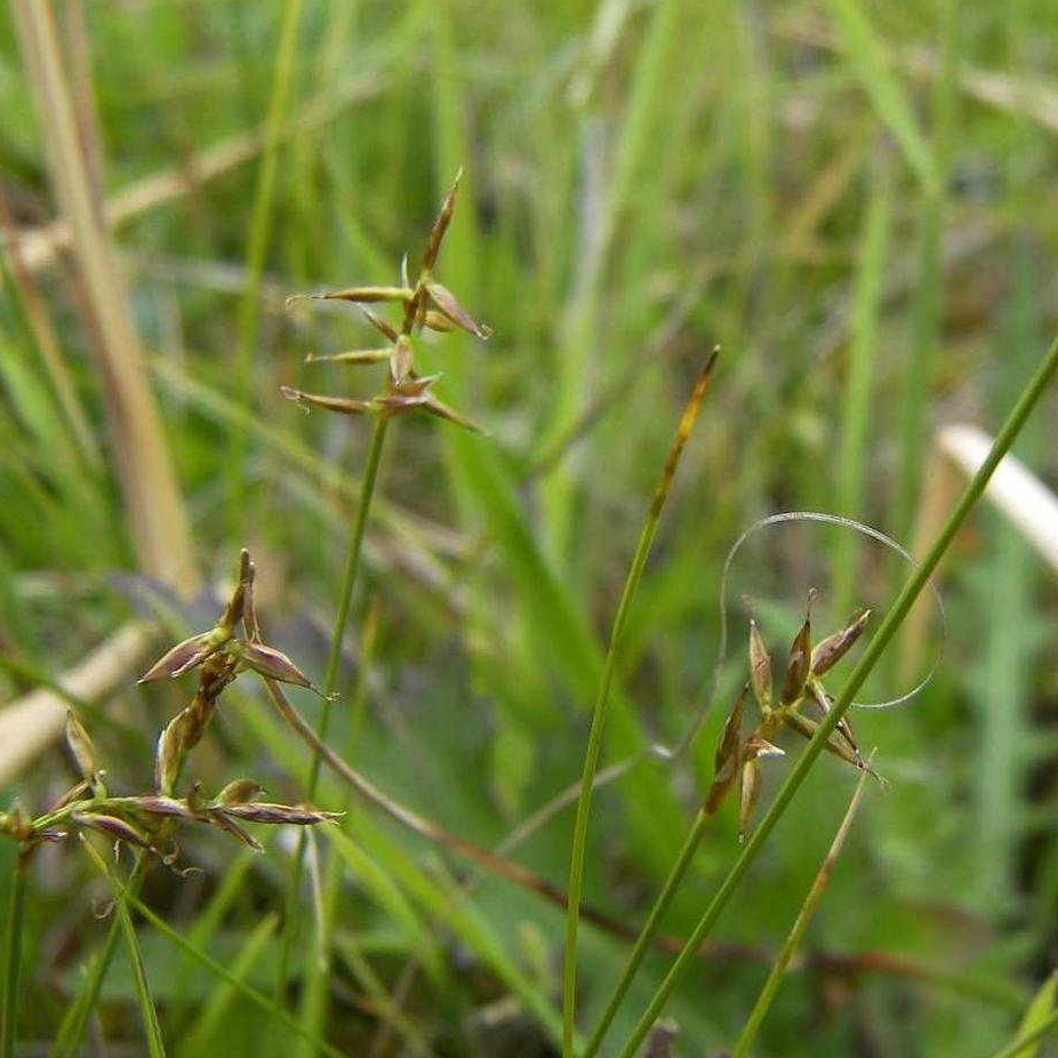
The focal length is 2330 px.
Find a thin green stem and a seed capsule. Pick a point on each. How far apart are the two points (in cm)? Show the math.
Thin green stem: at (330, 672), depth ~ 12.2 cm
Seed capsule: at (727, 755), depth ~ 11.0 cm
Offset across the image ~ 2.0 cm
Depth offset = 12.2 - 11.0 = 1.2 cm
Total distance = sqrt(offset across the image**2 + depth offset**2) = sqrt(2.0**2 + 1.2**2) = 2.3 cm
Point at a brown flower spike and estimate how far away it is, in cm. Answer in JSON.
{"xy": [168, 754], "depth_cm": 10.8}
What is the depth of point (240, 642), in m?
0.107
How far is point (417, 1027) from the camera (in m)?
0.177
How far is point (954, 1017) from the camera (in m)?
0.188
